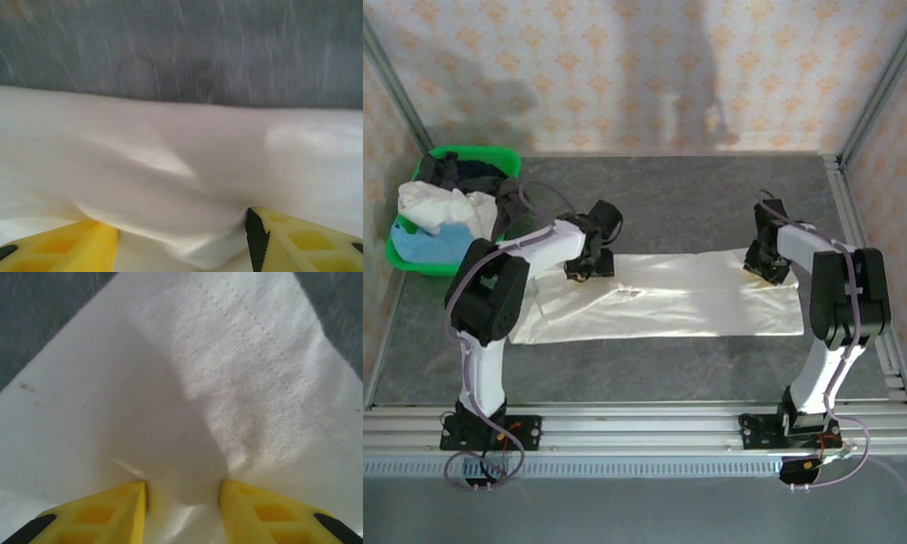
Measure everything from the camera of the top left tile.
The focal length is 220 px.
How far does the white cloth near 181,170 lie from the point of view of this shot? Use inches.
about 3.6 inches
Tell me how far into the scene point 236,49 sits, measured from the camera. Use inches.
about 3.4 inches
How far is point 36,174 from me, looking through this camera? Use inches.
about 3.7 inches
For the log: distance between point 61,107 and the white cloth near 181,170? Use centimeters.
about 5.6 centimeters
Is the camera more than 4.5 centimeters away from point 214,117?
yep
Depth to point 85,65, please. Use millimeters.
about 89 millimeters
